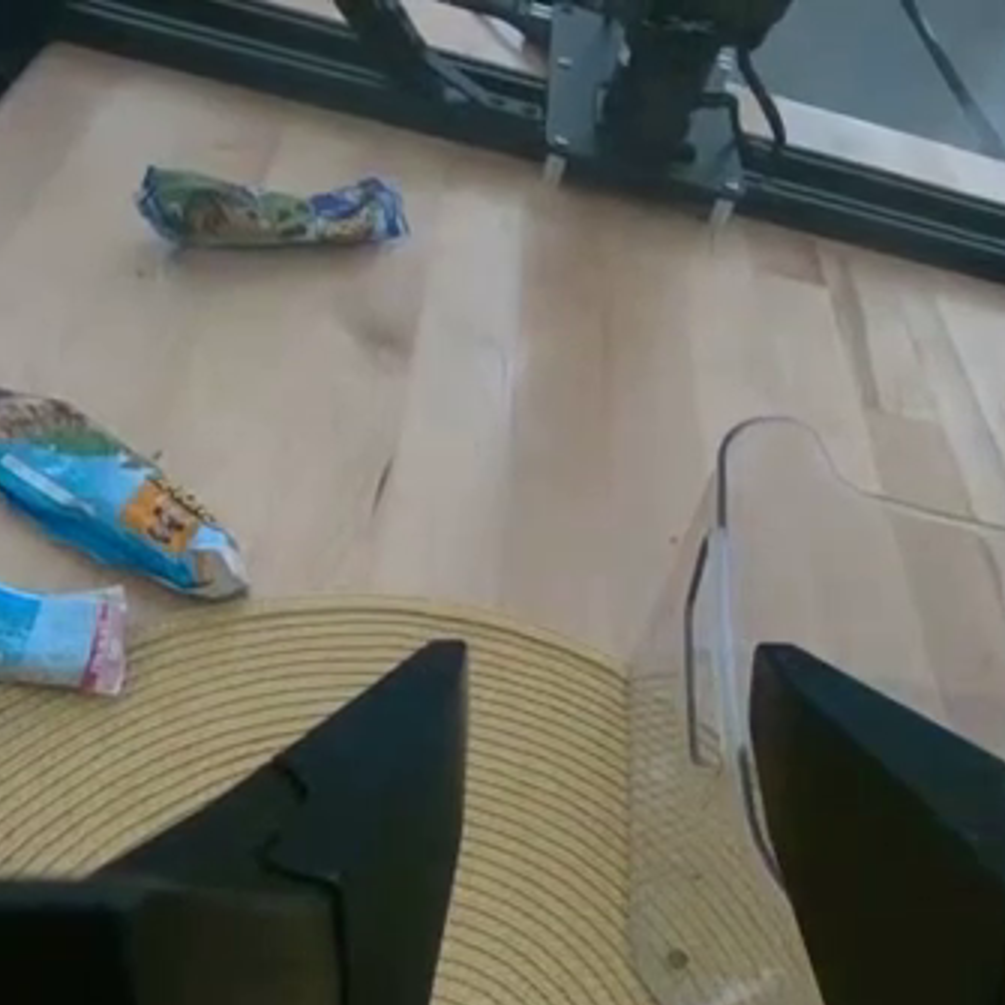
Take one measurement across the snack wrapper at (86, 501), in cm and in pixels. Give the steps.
Real size ~ 3.8 cm
Edge pixels: (61, 538), (125, 447)
Size in the image = sqrt((125 - 61)**2 + (538 - 447)**2) = 111 px
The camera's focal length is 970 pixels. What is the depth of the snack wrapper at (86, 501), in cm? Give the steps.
Depth = focal length * real size / size in the image = 970 * 3.8 / 111 = 33.2 cm
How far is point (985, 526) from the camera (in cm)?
46.9
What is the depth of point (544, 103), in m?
0.60
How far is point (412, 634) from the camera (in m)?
0.35
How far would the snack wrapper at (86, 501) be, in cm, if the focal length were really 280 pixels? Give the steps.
Depth = focal length * real size / size in the image = 280 * 3.8 / 111 = 9.6 cm
